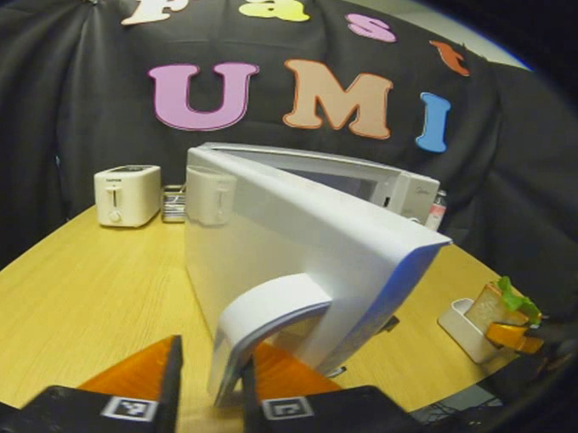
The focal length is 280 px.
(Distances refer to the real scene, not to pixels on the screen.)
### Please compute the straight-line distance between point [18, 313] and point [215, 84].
74.9cm.

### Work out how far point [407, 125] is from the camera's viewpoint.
82.6cm.

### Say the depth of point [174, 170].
73.3cm.

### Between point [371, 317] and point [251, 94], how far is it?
74.0cm.

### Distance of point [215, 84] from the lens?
65.8cm.

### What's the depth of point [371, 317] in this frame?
10.1cm.

